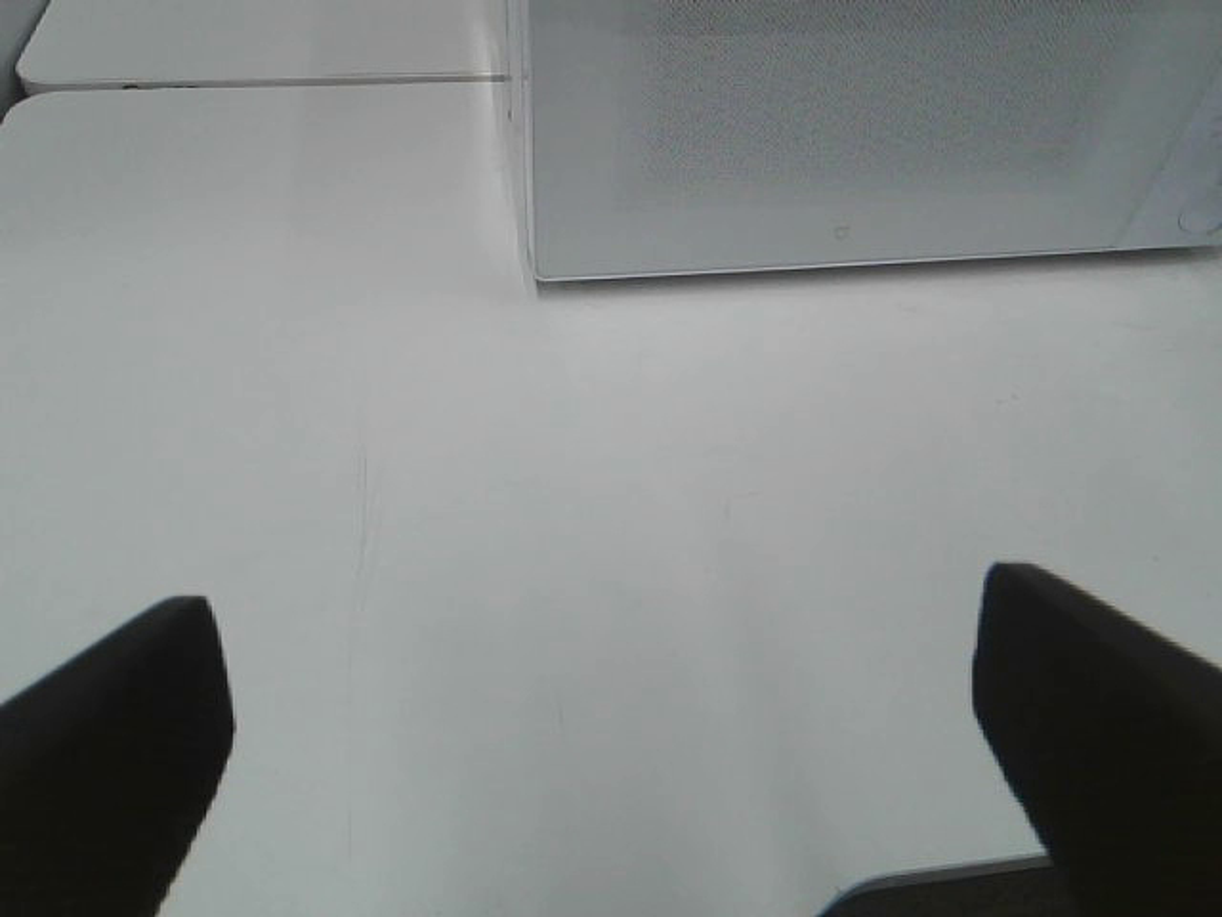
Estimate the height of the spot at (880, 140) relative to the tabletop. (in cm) 9.8 centimetres
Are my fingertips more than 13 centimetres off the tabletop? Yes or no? yes
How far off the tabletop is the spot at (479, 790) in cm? 0.0 centimetres
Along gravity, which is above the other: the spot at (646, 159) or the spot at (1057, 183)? the spot at (646, 159)
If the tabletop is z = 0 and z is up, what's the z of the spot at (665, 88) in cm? 13.3 centimetres
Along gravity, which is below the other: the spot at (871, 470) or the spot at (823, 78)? the spot at (871, 470)
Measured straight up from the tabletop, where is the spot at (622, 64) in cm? 14.6 centimetres
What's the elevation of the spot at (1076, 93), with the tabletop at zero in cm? 12.1 centimetres
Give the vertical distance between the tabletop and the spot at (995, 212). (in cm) 4.8 centimetres
